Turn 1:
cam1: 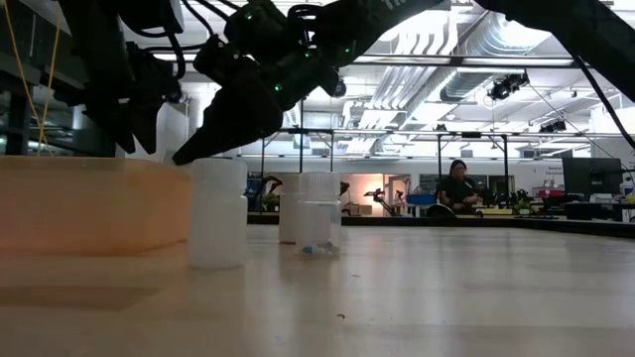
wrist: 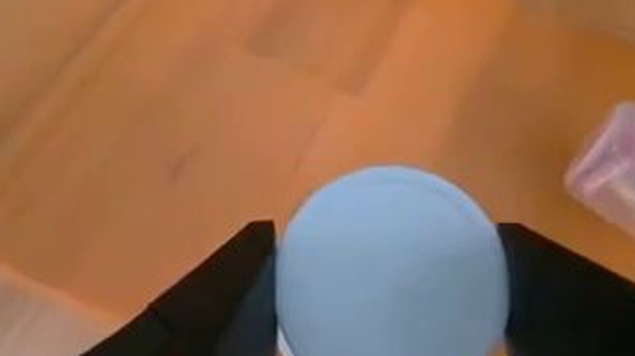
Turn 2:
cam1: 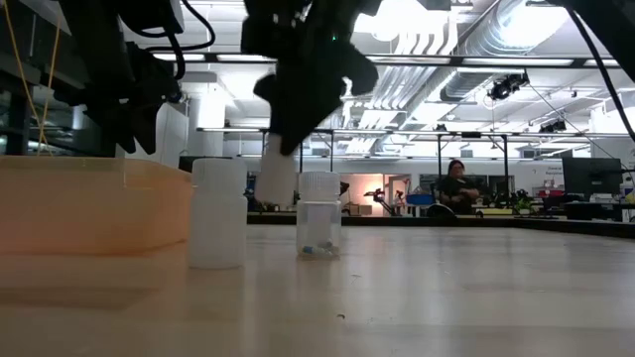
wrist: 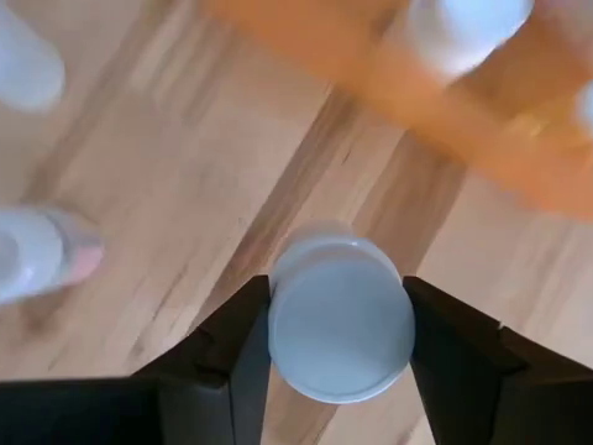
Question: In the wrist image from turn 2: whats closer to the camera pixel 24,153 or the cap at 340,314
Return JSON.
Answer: {"estimate": "cap at 340,314"}

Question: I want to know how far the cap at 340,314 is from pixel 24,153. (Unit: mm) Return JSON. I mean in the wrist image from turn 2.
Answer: {"estimate_mm": 177}

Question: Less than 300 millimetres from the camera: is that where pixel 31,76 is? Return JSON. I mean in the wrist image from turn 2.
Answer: {"estimate": true}

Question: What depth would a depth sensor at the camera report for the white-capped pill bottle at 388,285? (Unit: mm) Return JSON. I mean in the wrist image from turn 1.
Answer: {"estimate_mm": 96}

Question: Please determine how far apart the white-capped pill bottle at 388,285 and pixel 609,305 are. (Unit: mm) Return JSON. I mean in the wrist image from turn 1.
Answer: {"estimate_mm": 31}

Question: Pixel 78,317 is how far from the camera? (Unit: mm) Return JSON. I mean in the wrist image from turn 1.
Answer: {"estimate_mm": 181}

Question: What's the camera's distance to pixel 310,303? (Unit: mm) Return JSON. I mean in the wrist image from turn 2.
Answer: {"estimate_mm": 90}

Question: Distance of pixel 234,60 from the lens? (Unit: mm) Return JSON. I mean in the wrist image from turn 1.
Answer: {"estimate_mm": 218}

